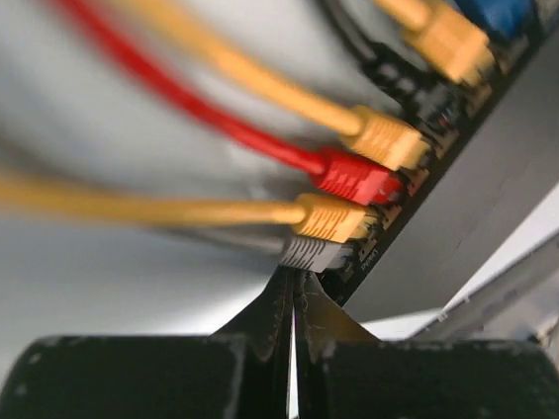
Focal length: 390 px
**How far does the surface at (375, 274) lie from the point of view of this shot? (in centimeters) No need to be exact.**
14

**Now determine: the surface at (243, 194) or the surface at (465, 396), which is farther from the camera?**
surface at (243, 194)

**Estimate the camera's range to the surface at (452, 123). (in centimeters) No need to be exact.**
12

